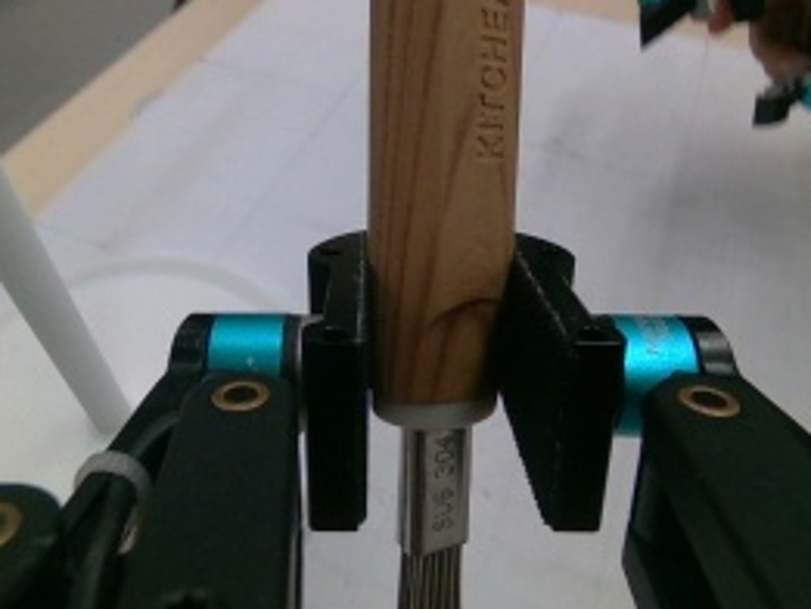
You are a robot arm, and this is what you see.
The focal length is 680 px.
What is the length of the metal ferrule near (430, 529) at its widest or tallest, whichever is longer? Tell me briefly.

close to 0.016 meters

